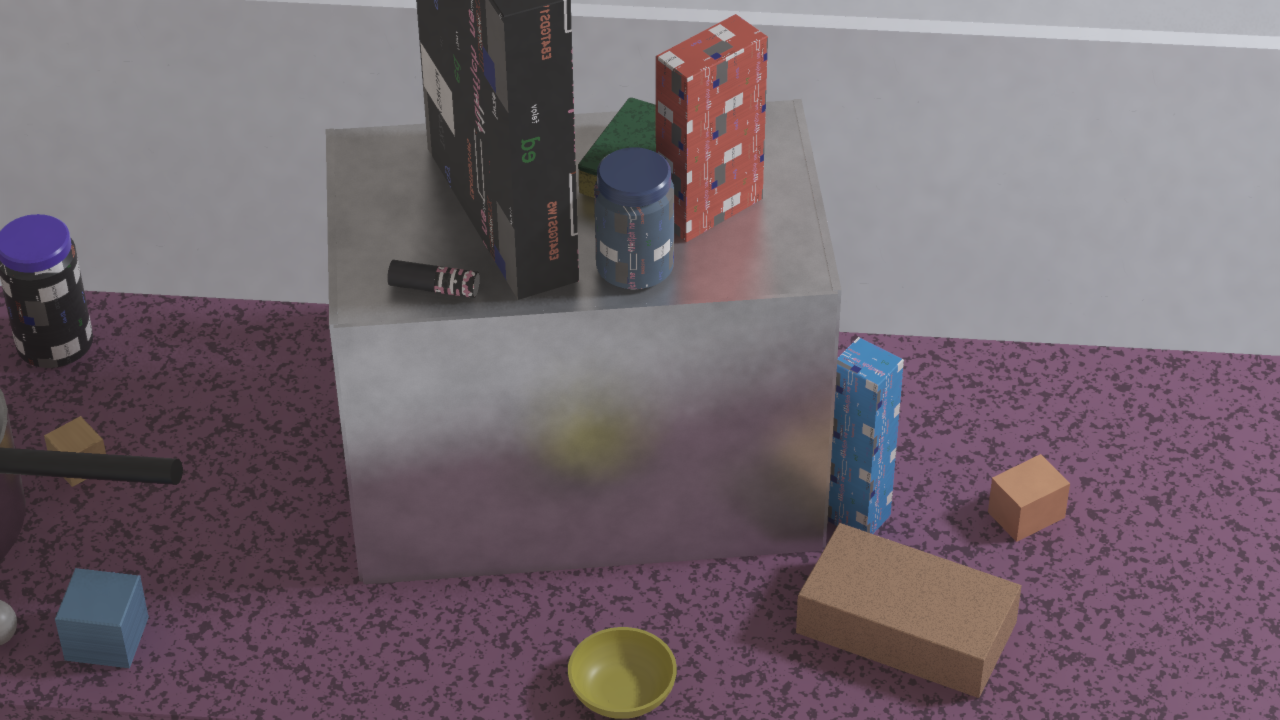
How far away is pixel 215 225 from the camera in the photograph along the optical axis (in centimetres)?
300.2

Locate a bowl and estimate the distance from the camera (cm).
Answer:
[622, 672], 231.1 cm

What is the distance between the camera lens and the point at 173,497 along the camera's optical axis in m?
2.460

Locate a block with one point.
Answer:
[1028, 497]

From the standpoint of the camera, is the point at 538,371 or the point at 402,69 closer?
the point at 538,371

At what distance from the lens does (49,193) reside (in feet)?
9.808

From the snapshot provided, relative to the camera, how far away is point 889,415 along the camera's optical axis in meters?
2.332

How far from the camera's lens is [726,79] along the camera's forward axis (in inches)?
84.76

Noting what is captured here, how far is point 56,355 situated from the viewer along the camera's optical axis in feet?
8.394

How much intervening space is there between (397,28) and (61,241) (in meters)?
0.462

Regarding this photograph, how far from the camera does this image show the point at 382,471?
2.290 metres

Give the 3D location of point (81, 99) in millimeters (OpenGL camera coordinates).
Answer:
(-581, 271, -2892)

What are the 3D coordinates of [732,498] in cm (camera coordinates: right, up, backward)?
(7.8, -11.7, -235.2)

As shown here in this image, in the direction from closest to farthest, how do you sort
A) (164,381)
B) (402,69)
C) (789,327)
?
(789,327) → (164,381) → (402,69)

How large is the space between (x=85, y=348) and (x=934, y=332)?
946 millimetres

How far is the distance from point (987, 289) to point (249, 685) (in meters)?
1.021

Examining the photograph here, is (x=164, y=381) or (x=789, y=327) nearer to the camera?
(x=789, y=327)

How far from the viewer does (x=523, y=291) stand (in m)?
2.188

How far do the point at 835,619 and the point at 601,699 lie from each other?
0.673 ft
